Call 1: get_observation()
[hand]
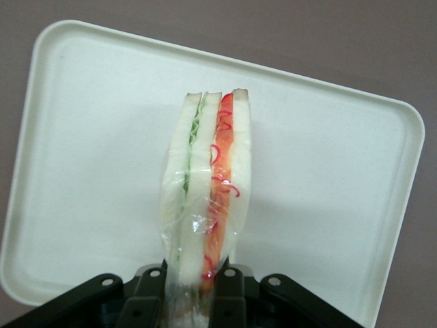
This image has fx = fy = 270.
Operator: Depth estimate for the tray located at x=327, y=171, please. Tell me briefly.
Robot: Roughly 26.9 centimetres.
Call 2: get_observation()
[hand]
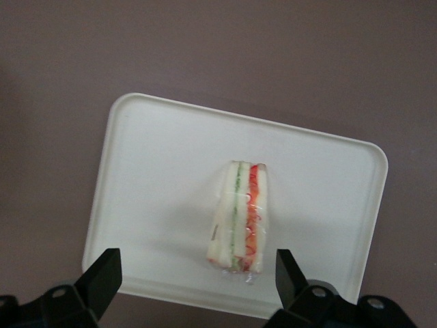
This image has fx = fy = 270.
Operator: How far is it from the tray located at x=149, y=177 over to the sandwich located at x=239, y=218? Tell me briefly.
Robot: Around 13.5 centimetres, point to point.
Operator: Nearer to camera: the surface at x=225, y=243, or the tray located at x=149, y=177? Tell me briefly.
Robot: Should be the surface at x=225, y=243.
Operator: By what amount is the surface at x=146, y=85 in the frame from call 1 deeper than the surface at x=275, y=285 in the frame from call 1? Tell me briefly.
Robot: 14.5 centimetres.
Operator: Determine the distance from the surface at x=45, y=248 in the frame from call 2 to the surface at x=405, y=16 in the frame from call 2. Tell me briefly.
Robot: I'd say 58.4 centimetres.
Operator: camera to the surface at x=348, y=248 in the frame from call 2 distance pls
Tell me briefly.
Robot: Depth: 36.9 centimetres.
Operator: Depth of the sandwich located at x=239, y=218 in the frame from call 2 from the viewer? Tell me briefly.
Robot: Roughly 31.0 centimetres from the viewpoint.
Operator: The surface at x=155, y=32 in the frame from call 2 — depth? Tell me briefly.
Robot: Close to 35.2 centimetres.
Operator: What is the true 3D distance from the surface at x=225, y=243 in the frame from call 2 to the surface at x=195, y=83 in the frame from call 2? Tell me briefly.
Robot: Around 21.0 centimetres, point to point.
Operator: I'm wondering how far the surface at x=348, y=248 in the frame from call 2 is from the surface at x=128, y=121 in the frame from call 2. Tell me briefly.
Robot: About 35.0 centimetres apart.
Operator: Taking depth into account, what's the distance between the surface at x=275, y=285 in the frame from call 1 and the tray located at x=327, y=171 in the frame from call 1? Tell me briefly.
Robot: 19.0 centimetres or so.
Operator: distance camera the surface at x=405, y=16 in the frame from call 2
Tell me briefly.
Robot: The surface at x=405, y=16 in the frame from call 2 sits about 35.8 centimetres away.
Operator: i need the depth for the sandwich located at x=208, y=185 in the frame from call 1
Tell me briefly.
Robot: Estimated at 12.1 centimetres.
